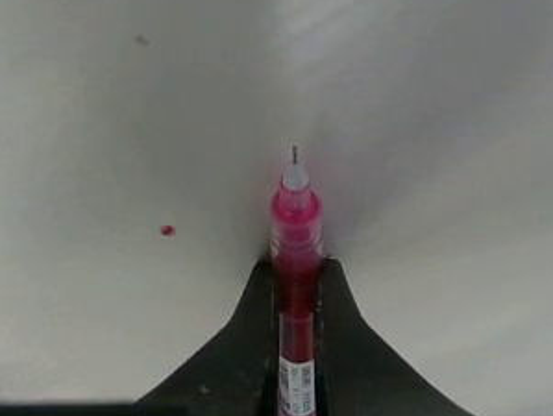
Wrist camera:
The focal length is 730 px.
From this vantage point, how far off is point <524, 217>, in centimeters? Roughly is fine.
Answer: 15 centimetres
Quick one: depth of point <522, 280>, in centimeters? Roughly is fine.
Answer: 17 centimetres
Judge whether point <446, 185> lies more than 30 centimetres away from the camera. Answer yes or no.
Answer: no
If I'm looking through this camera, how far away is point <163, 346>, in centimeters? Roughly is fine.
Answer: 16 centimetres
